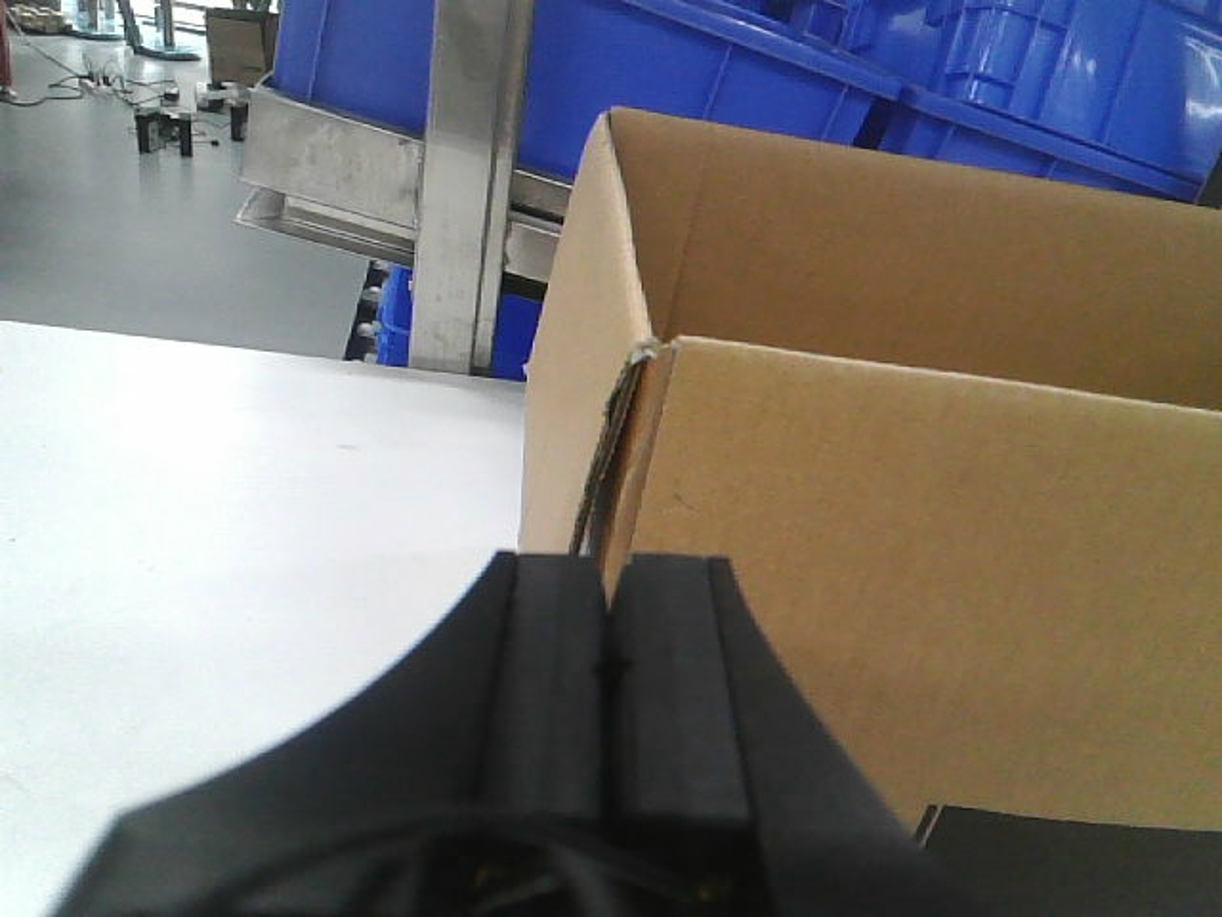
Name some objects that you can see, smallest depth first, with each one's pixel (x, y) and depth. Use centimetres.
- brown cardboard box: [951, 436], 22.6 cm
- blue plastic bin: [713, 60], 74.0 cm
- blue plastic bin: [928, 125], 80.9 cm
- blue plastic bin: [1138, 79], 84.0 cm

